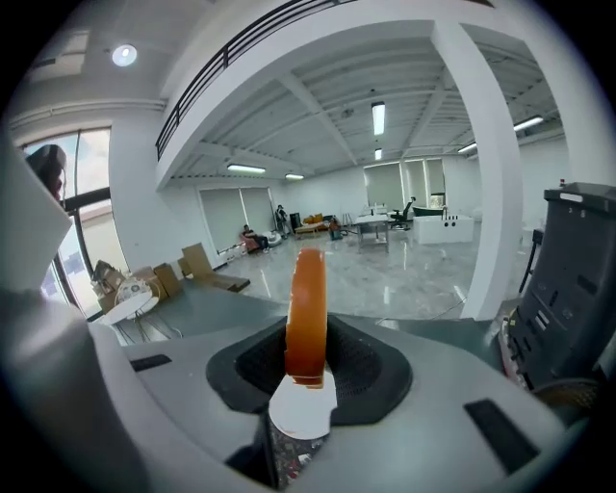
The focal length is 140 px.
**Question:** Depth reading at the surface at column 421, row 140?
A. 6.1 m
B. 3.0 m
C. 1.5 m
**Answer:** B. 3.0 m

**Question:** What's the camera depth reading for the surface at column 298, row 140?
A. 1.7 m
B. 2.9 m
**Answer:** B. 2.9 m

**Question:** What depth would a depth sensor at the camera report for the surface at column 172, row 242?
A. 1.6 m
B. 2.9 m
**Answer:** B. 2.9 m

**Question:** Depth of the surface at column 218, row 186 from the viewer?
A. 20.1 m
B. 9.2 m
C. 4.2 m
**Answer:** C. 4.2 m

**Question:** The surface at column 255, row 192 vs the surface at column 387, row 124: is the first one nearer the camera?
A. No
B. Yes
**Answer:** A. No

